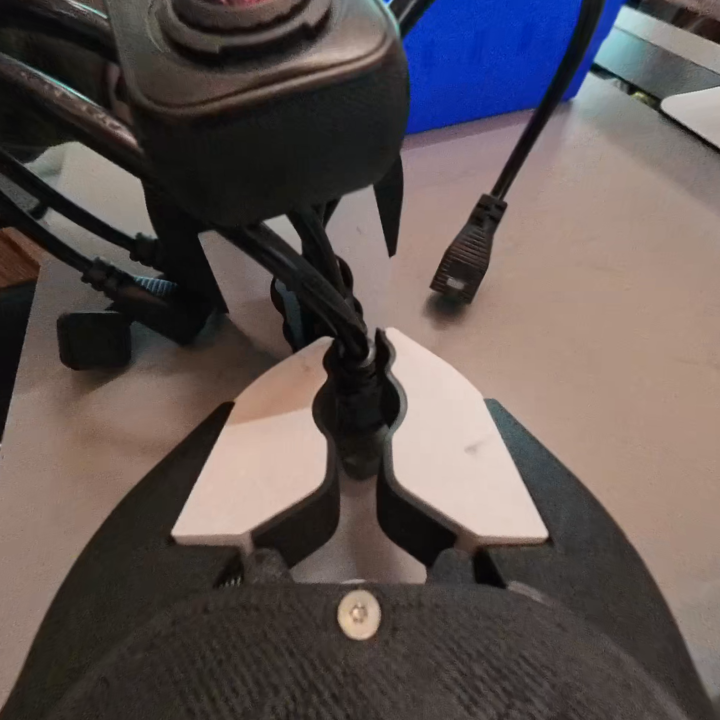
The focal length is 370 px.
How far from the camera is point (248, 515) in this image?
67 mm

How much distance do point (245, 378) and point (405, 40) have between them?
0.294 m

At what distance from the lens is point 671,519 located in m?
0.170

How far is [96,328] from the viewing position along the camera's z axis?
0.699 ft

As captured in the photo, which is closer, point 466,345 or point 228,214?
point 228,214

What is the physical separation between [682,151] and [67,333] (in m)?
0.500

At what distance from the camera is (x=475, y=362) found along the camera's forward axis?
0.725 feet

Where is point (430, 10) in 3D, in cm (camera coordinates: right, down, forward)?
(5.4, -26.6, 28.0)

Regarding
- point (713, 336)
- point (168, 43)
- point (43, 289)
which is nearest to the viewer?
point (168, 43)

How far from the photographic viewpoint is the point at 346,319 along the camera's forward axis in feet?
0.358

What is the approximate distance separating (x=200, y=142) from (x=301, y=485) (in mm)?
60

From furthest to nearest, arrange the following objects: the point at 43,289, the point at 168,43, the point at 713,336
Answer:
the point at 43,289 > the point at 713,336 > the point at 168,43

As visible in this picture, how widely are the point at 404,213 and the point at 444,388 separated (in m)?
0.240

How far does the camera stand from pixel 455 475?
7.5cm

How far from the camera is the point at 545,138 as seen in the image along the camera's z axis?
0.353 meters

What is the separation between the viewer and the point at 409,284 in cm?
25.8

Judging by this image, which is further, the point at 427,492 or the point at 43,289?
the point at 43,289

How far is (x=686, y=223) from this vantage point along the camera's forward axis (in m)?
0.278

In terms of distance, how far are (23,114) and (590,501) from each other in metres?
0.253

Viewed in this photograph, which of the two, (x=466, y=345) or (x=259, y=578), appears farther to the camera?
(x=466, y=345)

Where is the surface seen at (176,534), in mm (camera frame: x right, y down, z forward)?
(-32, 30, 64)

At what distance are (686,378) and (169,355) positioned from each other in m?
0.308

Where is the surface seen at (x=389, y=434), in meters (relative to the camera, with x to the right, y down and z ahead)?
(0.007, 0.017, 0.084)
